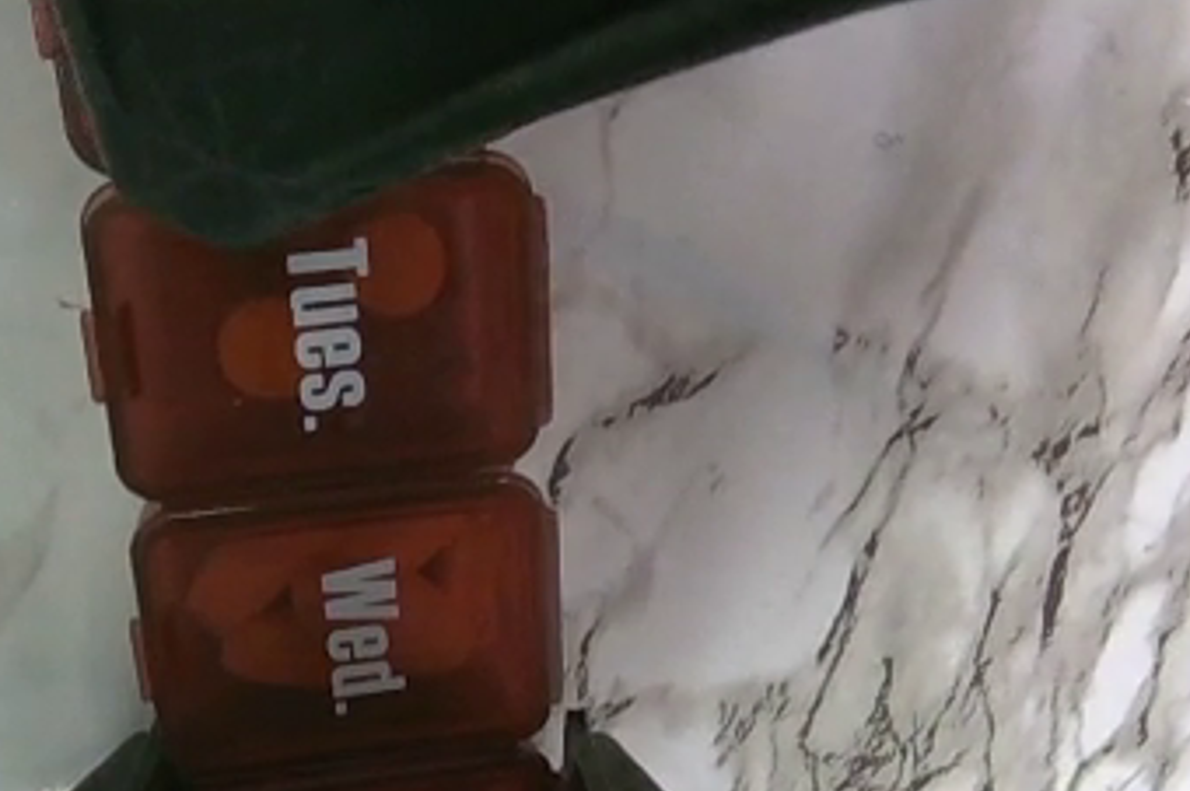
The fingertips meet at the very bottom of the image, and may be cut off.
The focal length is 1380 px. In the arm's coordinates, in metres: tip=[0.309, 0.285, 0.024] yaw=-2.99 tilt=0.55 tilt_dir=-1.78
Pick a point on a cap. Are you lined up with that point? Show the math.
Cap: at (365, 344)
Spot straight below the gripper: (376, 759)
Offset right in the image ≈ -0.002 m
Offset up in the image ≈ 0.047 m
Image right, in the arm's axes = (cos(yaw), sin(yaw)) = (cos(-2.99), sin(-2.99)) = (-0.989, -0.151)
Image up, in the arm's axes = (-sin(yaw), cos(yaw)) = (0.151, -0.989)
Move = offset right × image right + offset up × image up = -0.002 × (-0.989, -0.151) + 0.047 × (0.151, -0.989) = (0.009, -0.046) m
Goal = tip + move = (0.309, 0.285) + (0.009, -0.046) = (0.318, 0.239) m
Length of the move = √(0.009² + (-0.046)²) = 0.047 m
Lined up (within 0.02 m)? 0.047 ≥ 0.02, so no
